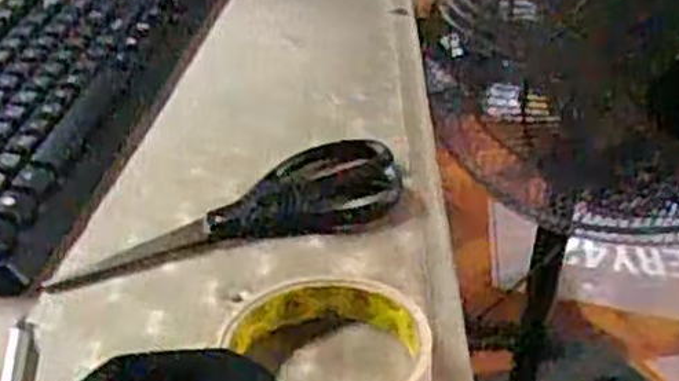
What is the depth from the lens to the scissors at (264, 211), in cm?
46.5
